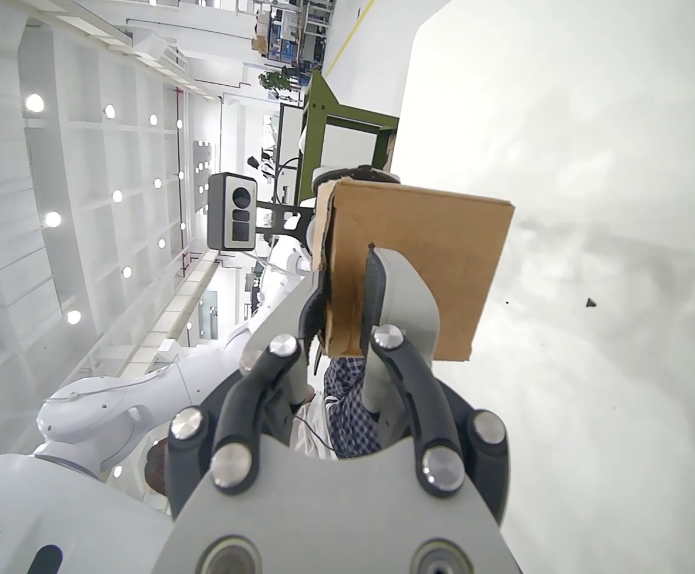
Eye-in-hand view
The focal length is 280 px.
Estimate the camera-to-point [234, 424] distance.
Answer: 0.2 feet.
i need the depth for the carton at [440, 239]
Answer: 0.4 feet.
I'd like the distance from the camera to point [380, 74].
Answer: 7.7 feet.
